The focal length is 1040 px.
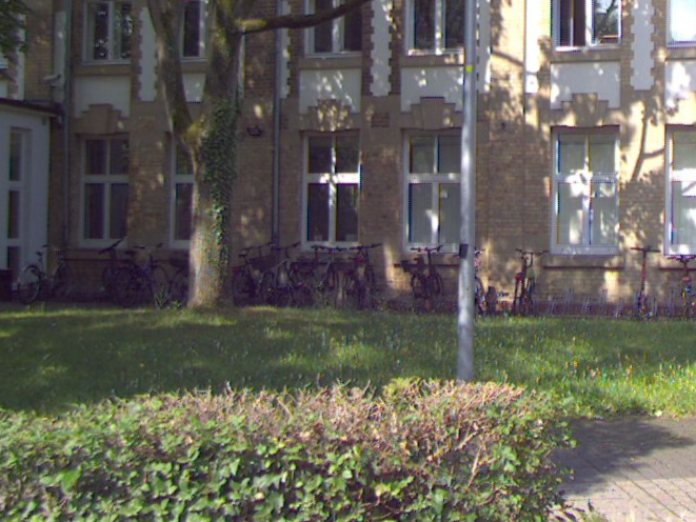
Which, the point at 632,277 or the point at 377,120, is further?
the point at 377,120

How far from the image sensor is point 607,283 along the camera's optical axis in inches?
735

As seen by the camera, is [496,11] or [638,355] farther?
[496,11]

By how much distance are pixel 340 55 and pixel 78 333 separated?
35.3 ft

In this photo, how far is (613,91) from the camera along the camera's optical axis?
18625 millimetres

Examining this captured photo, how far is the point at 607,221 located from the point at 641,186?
1.18m

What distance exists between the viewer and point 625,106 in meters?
18.5

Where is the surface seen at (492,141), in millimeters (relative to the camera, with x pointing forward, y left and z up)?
(19424, -2747, 2169)

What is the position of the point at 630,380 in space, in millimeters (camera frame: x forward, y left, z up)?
(8078, -2252, -920)

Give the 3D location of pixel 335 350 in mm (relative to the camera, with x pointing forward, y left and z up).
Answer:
(9563, 88, -780)

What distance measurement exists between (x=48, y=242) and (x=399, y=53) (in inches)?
320

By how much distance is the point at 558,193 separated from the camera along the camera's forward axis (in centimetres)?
1902

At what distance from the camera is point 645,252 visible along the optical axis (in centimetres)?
1843

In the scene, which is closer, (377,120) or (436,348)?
(436,348)

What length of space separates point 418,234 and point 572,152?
3.37m

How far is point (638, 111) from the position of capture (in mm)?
18339

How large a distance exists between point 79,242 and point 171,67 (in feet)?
13.0

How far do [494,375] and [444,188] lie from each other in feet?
41.4

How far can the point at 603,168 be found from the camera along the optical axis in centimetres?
1891

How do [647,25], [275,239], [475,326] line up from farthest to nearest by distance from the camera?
[275,239] → [647,25] → [475,326]

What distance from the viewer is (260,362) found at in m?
8.94

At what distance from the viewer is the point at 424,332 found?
10.3 m

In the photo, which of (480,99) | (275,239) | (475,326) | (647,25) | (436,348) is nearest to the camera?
(436,348)
